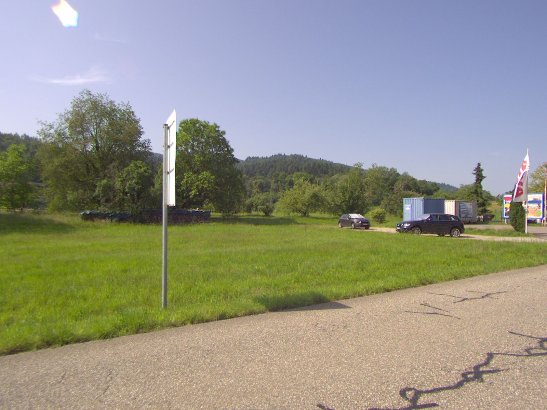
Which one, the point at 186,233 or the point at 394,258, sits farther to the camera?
the point at 186,233

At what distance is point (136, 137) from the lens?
152 ft

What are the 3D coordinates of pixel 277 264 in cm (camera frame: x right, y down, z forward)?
(9, 170, 997)

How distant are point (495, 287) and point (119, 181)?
32.7m

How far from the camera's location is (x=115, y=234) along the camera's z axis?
2153cm

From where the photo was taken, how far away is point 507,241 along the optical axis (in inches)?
633

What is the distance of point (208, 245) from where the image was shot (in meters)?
15.4

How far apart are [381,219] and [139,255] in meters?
33.9

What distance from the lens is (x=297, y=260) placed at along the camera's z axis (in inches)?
443

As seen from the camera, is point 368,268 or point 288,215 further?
point 288,215

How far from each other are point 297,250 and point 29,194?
3732 centimetres

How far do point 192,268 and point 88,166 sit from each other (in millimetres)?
35483

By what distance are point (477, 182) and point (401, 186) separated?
1096 cm

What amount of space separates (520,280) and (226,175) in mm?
35322

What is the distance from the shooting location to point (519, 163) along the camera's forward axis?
24662mm

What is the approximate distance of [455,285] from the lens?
7414 millimetres

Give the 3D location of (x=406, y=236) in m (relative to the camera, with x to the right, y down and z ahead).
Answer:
(7.68, 1.74, 19.94)

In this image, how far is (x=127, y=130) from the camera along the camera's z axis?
127ft

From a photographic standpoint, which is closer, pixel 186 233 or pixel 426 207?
pixel 186 233

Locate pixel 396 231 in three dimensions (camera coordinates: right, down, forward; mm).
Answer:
(8345, 1718, 23344)

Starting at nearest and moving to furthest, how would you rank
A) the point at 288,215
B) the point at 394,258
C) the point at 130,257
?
the point at 130,257 < the point at 394,258 < the point at 288,215

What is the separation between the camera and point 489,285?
24.5ft

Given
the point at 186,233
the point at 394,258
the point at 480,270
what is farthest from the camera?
the point at 186,233
